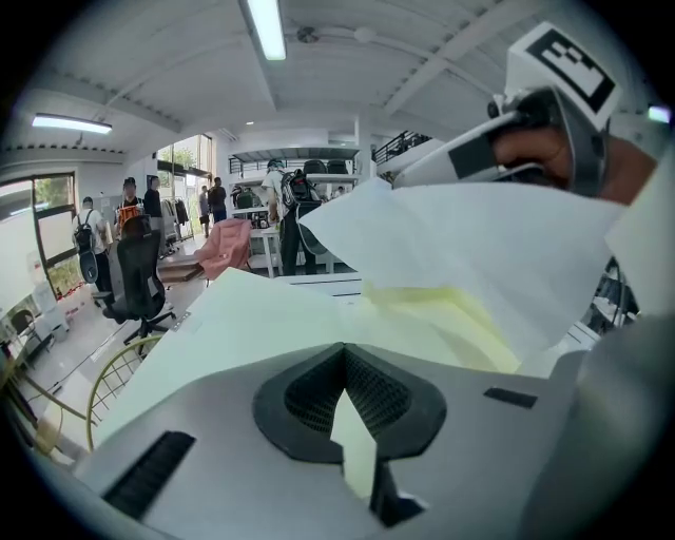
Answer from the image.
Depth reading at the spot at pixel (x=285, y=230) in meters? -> 1.27
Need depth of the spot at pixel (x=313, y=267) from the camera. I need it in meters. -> 1.61
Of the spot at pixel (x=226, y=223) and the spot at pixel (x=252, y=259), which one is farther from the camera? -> spot at pixel (x=252, y=259)
